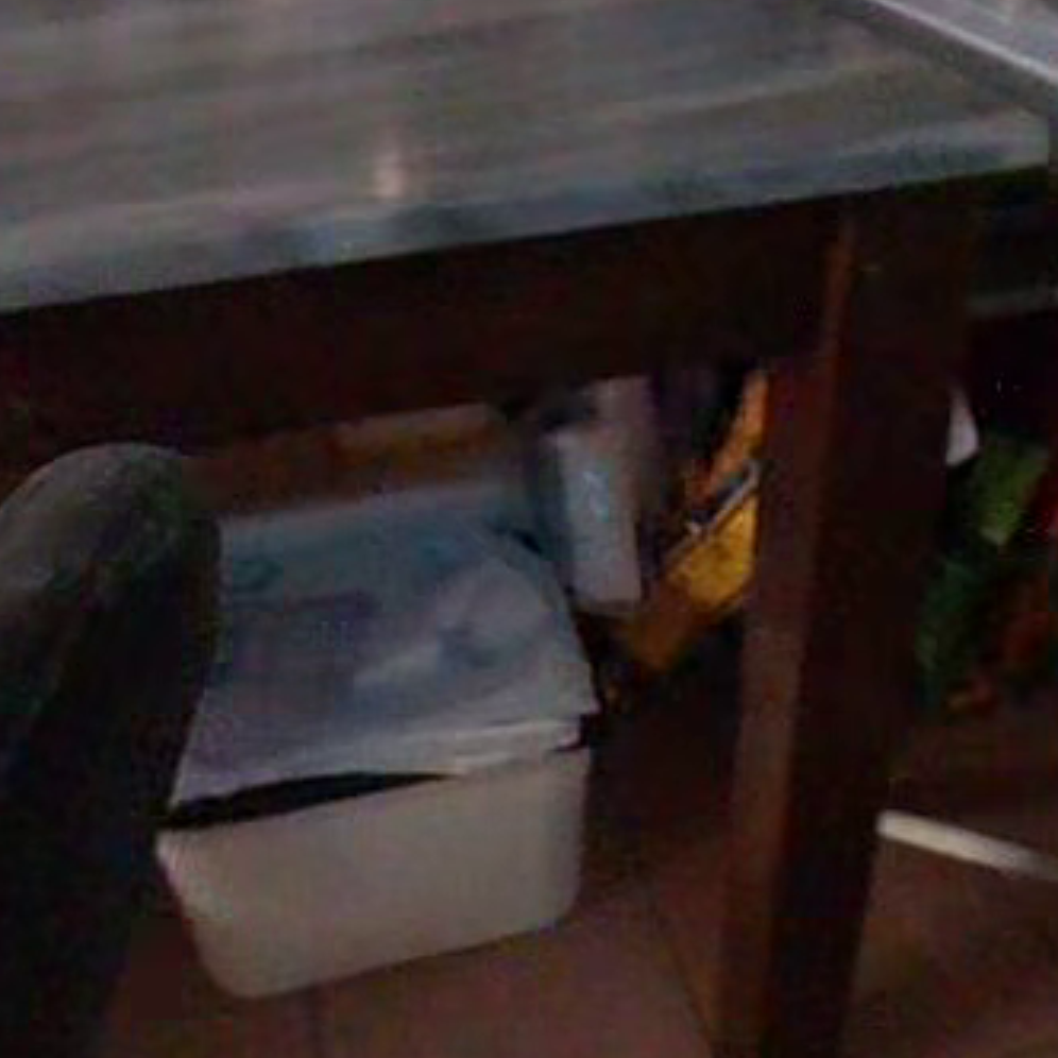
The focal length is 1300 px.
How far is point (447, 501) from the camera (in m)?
1.006
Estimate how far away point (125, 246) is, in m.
0.394
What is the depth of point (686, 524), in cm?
96.9
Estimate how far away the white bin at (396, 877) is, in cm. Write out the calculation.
Physical size ≈ 28.7 cm
Endpoints: (185, 920), (582, 840)
Size in pixels = sqrt((582 - 185)^2 + (920 - 840)^2) = 405 px
Depth = focal length * physical size / size in pixels = 1300 * 28.7 / 405 = 92.1 cm
